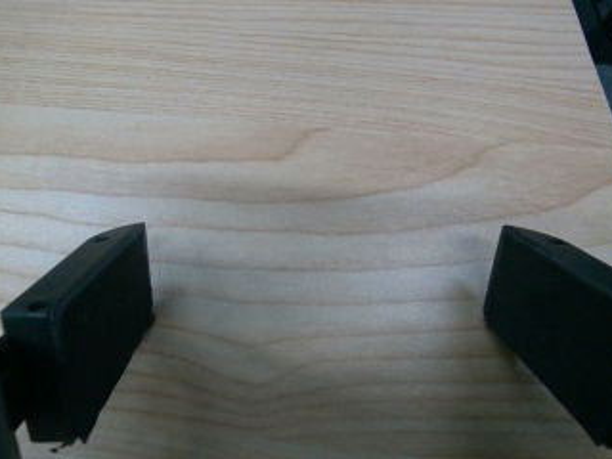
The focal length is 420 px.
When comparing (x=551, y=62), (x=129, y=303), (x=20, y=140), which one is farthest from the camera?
(x=551, y=62)

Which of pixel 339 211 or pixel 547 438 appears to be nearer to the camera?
pixel 547 438

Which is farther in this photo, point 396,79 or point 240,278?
point 396,79

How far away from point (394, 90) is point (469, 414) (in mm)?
96

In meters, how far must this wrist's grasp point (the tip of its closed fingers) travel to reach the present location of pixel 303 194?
0.017

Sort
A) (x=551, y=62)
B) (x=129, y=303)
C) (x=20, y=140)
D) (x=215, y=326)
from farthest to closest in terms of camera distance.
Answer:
(x=551, y=62) > (x=20, y=140) > (x=215, y=326) > (x=129, y=303)

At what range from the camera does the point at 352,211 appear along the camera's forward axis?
0.116 metres

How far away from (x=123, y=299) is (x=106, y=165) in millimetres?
59

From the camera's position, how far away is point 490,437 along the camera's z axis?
0.092 m

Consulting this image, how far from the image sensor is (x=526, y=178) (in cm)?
12.4

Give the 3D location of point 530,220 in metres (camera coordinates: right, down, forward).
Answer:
(0.061, -0.002, 0.118)

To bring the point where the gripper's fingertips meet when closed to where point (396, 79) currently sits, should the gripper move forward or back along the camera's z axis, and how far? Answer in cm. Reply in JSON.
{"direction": "forward", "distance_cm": 2.7}

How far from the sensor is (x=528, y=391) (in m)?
0.097

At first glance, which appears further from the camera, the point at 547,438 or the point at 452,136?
the point at 452,136

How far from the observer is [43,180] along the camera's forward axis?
0.374ft

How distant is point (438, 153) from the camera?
4.98 inches

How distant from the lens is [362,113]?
5.19 inches

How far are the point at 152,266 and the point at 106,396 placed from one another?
41mm

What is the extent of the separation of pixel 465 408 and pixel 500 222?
51 millimetres

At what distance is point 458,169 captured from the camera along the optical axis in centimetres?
12.4

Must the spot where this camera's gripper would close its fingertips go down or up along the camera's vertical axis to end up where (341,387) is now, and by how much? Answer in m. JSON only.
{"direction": "down", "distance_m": 0.029}

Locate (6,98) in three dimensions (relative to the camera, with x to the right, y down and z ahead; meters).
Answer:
(-0.097, -0.043, 0.128)

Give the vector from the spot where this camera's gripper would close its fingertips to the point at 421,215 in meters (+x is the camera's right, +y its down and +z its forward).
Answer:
(0.031, -0.010, 0.004)

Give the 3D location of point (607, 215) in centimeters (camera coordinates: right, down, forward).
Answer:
(8.3, -0.4, 12.0)

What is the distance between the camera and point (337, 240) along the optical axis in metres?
0.111

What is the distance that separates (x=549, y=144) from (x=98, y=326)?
13.2 cm

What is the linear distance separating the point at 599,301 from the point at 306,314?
5.8 cm
